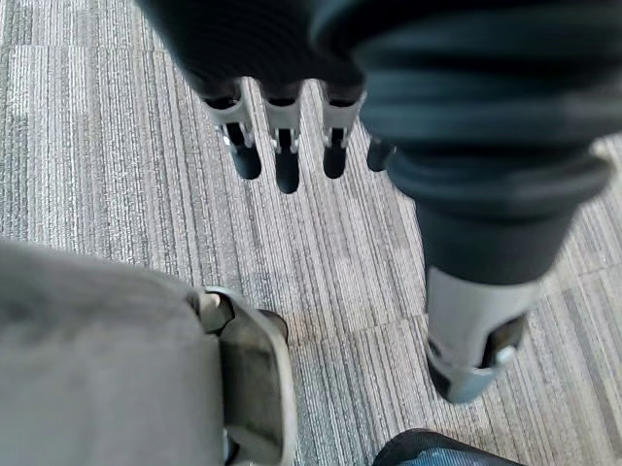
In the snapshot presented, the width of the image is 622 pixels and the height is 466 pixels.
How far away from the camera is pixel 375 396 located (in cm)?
40.3

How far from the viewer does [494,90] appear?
43 millimetres

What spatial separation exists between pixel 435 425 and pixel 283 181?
1.403 feet

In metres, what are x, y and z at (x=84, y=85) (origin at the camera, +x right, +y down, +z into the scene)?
(-0.316, -0.210, 0.392)

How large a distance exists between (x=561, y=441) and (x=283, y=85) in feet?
2.222

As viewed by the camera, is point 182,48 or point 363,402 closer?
point 182,48

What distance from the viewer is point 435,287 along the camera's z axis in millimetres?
64

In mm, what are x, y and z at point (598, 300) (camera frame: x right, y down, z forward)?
(573, 120, 598)

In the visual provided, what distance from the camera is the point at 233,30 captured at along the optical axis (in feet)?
0.207

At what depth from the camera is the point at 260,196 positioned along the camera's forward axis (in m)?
0.427

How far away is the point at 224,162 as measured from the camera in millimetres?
423

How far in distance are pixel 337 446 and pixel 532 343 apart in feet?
1.256

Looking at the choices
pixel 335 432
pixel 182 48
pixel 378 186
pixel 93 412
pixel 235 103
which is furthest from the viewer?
pixel 378 186

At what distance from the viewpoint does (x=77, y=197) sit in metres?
0.357

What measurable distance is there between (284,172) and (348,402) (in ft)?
1.123

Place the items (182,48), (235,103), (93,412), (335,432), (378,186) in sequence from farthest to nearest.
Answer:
(378,186) → (335,432) → (235,103) → (182,48) → (93,412)

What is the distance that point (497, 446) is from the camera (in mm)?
436

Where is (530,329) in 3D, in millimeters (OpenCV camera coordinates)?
(372, 155, 517)

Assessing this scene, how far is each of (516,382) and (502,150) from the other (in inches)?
22.69

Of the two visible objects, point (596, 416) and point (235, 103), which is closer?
point (235, 103)

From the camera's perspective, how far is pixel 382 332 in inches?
16.96

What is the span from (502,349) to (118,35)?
59.0cm

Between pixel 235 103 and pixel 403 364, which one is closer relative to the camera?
pixel 235 103
